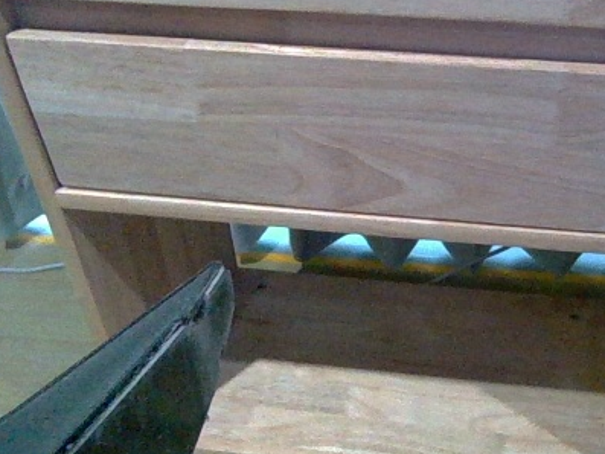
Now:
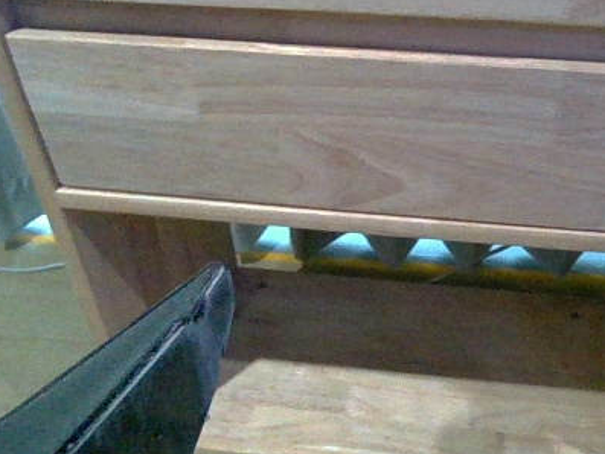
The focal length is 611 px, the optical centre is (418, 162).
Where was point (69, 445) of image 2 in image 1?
on the gripper
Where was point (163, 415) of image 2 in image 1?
on the gripper
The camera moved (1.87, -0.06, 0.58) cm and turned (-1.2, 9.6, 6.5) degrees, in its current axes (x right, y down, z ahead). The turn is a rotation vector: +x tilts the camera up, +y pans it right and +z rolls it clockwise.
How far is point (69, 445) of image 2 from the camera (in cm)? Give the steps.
Same point in image 1: it moves with the camera, so can't triangulate
Depth: about 6.3 cm
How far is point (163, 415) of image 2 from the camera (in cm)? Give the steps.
Same point in image 1: it moves with the camera, so can't triangulate
Depth: about 8.0 cm
